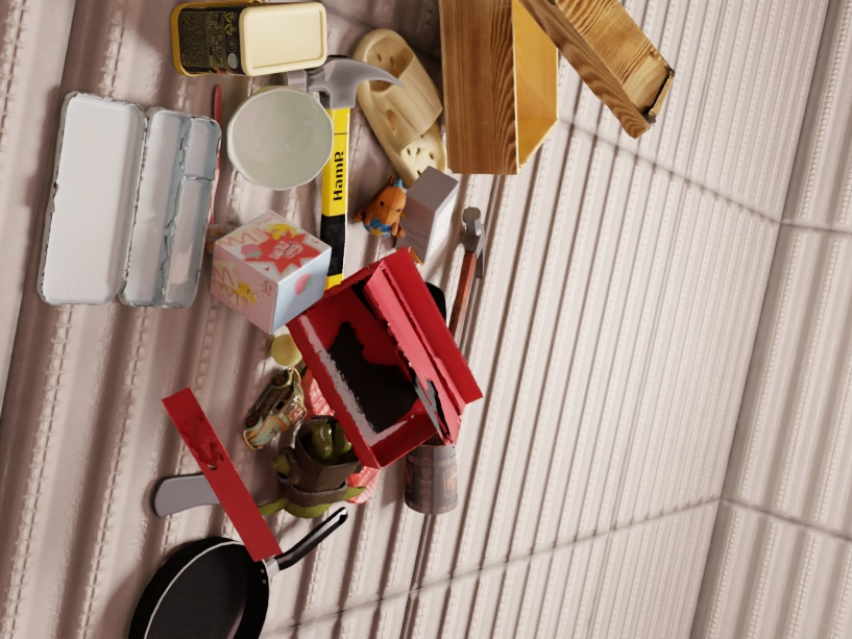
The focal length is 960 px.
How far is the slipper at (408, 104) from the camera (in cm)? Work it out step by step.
Edges: (367, 33), (444, 170)
Physical size parallel to the image plane ≈ 20.5 cm
Size in the image = √((444 − 367)² + (170 − 33)²) = 157 px
Depth = focal length × physical size / size in the image = 960 × 20.5 / 157 = 125.4 cm
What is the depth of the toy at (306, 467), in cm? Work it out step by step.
Edges: (271, 467), (361, 467)
Physical size parallel to the image plane ≈ 11.2 cm
Size in the image = 361 − 271 = 90 px
Depth = focal length × physical size / size in the image = 960 × 11.2 / 90 = 119.5 cm
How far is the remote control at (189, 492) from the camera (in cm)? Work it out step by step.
Edges: (150, 505), (213, 490)
Physical size parallel to the image plane ≈ 7.6 cm
Size in the image = √((213 − 150)² + (505 − 490)²) = 65 px
Depth = focal length × physical size / size in the image = 960 × 7.6 / 65 = 112.2 cm
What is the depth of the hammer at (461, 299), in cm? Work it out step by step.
Edges: (470, 206), (465, 399)
Physical size parallel to the image plane ≈ 27.9 cm
Size in the image = √((470 − 465)² + (399 − 206)²) = 193 px
Depth = focal length × physical size / size in the image = 960 × 27.9 / 193 = 138.8 cm
